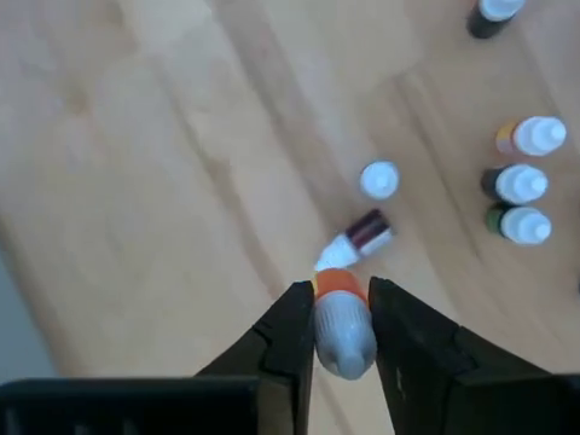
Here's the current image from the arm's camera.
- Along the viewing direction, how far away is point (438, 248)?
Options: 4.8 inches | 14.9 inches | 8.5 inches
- 8.5 inches
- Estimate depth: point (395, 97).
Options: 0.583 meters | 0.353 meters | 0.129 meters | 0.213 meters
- 0.213 meters
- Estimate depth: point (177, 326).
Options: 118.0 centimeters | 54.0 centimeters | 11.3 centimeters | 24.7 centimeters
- 24.7 centimeters
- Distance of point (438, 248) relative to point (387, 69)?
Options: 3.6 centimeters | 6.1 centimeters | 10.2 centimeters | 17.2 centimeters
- 10.2 centimeters
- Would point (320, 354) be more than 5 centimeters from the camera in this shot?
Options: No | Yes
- Yes
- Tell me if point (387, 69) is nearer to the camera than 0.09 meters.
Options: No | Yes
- No
